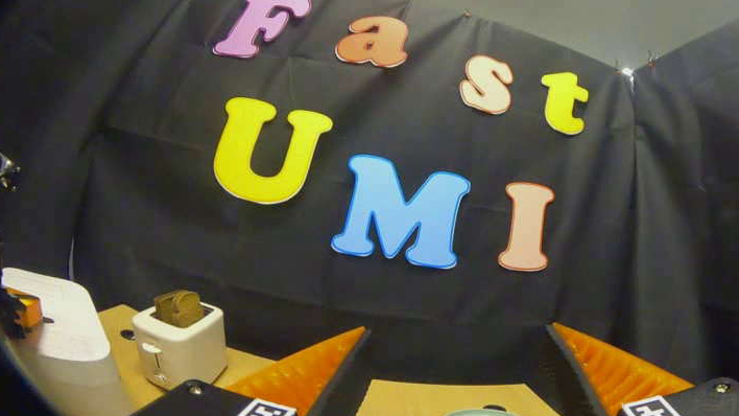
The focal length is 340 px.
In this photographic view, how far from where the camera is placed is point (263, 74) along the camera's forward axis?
0.95 m

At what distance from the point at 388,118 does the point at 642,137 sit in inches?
37.07

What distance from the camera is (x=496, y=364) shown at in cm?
83.0

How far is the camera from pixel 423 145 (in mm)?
956

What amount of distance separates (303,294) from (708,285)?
3.646ft

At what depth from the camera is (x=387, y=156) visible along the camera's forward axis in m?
0.95

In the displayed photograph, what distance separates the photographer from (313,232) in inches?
35.88

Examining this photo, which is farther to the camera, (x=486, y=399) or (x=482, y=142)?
(x=482, y=142)

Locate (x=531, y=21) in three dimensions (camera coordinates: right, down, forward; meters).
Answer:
(1.254, -1.785, 2.173)

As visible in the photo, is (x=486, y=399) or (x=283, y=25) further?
(x=283, y=25)

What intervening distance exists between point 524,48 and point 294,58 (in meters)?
0.84

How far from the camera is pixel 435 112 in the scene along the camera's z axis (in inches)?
38.46

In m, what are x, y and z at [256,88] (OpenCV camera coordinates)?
(-0.371, -0.399, 0.943)

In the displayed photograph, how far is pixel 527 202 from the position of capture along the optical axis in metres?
0.92

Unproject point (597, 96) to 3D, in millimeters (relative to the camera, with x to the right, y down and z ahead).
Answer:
(843, -484, 1000)

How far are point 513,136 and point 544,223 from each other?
327 millimetres

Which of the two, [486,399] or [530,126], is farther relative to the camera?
[530,126]

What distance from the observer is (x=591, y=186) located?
92.0 centimetres

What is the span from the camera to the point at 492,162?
0.95m

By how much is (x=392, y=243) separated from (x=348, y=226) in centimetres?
13.1

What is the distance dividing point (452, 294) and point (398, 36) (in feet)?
3.11
